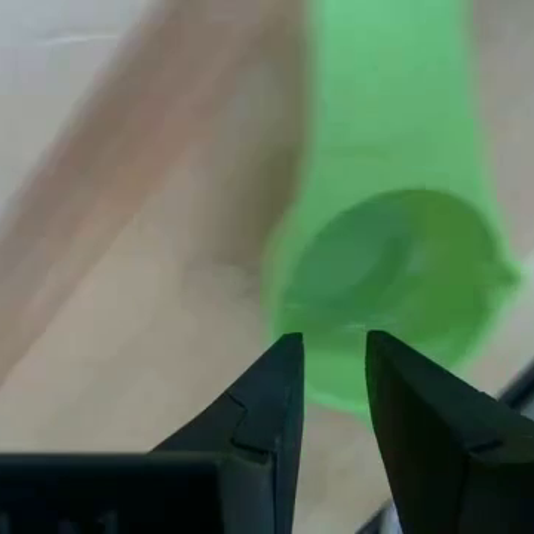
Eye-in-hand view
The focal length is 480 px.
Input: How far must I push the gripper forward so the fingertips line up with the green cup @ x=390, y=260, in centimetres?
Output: 2.9 centimetres
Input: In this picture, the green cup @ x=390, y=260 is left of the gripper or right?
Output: Right
